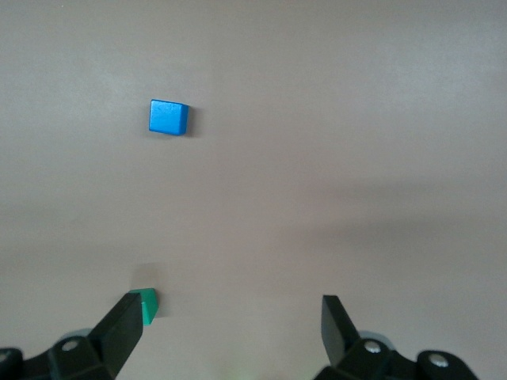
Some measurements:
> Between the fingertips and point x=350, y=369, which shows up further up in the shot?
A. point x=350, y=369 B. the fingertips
B
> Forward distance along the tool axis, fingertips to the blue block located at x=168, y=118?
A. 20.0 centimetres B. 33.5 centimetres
B
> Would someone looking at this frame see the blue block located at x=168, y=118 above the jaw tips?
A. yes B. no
A
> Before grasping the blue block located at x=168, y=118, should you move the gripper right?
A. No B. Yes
A
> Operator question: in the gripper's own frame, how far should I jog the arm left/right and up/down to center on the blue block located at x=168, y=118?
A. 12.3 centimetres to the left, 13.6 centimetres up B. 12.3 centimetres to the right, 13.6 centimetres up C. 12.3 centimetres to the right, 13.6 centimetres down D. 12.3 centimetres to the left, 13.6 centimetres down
A
